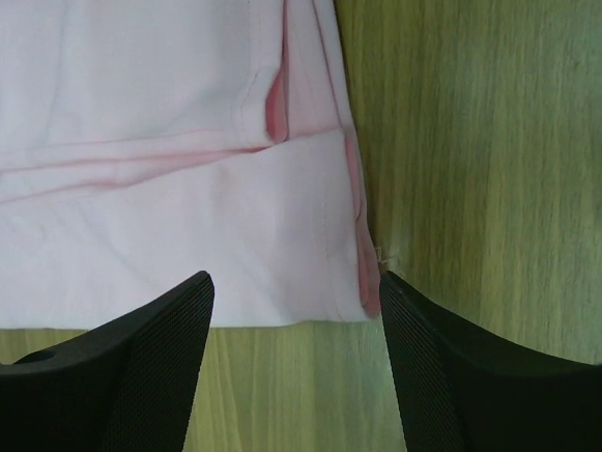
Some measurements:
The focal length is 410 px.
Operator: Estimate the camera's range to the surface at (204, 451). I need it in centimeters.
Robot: 24.7 cm
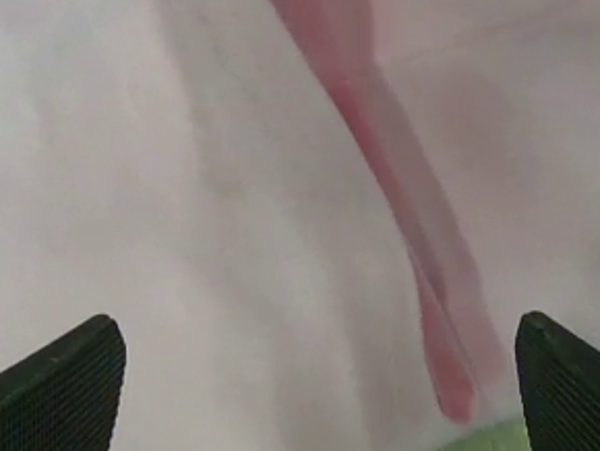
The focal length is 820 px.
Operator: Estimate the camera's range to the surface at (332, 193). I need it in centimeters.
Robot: 20.5 cm
